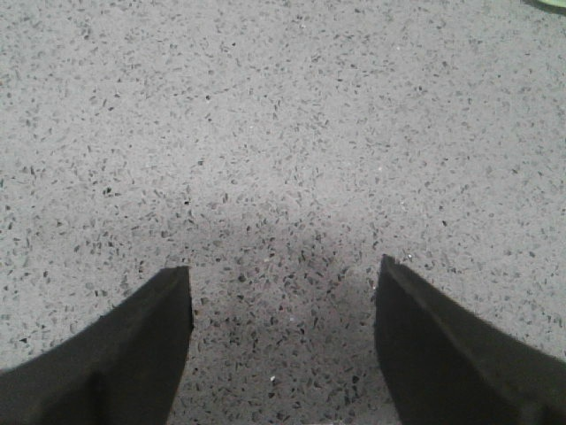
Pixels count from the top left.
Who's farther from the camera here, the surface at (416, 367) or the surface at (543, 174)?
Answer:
surface at (543, 174)
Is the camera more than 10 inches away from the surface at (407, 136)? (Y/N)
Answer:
N
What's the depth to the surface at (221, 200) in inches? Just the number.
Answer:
7.4
